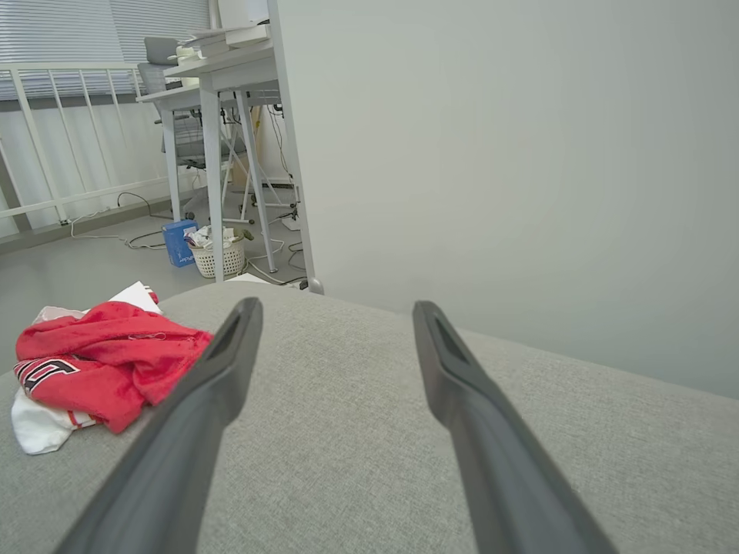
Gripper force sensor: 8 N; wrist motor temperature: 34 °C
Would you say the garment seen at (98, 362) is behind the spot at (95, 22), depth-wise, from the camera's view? no
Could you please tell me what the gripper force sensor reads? The gripper force sensor reads 8 N.
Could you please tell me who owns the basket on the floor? I can't tell who owns the basket from this photo.
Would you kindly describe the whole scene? Two grey gripper fingers reach over a grey surface, with a crumpled pile of red and white fabric on the left and a plain pale panel on the right. In the background there are tables, a white railing, window blinds, and a basket and a blue object on the floor, with cables lying around.
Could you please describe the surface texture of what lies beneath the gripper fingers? It has a finely speckled, fabric-like grey texture.
